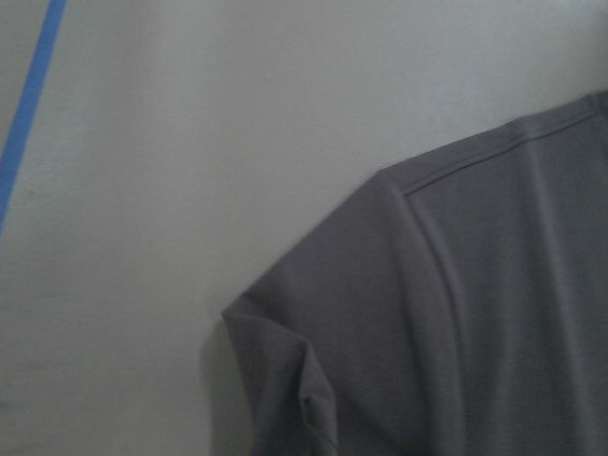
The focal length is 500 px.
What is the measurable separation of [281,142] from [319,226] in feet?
0.167

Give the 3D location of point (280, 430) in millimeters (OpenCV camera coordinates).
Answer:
(-8, 71, 175)

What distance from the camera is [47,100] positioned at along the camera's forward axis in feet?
0.845

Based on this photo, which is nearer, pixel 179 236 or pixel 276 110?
pixel 179 236

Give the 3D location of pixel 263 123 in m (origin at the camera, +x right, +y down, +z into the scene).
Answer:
(-0.021, -0.055, 0.264)

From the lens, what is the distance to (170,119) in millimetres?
260

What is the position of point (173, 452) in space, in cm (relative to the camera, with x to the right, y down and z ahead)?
(-5.2, 8.8, 19.7)

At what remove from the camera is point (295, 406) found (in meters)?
0.177

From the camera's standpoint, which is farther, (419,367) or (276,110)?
(276,110)

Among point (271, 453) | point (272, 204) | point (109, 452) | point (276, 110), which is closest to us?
point (271, 453)

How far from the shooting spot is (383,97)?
27.9cm

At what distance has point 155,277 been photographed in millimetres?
225

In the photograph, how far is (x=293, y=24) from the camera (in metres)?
0.295

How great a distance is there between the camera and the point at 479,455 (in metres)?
0.206

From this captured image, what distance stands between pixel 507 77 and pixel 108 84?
224mm

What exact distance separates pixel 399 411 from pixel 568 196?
144 mm

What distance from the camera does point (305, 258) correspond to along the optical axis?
0.772 feet

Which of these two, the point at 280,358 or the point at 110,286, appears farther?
the point at 110,286

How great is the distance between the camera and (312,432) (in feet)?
0.529

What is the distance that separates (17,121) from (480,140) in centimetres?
24.2

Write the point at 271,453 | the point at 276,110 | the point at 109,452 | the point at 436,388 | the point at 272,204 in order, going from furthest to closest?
1. the point at 276,110
2. the point at 272,204
3. the point at 436,388
4. the point at 109,452
5. the point at 271,453

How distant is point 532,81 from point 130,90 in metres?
0.227

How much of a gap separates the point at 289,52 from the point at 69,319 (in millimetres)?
183
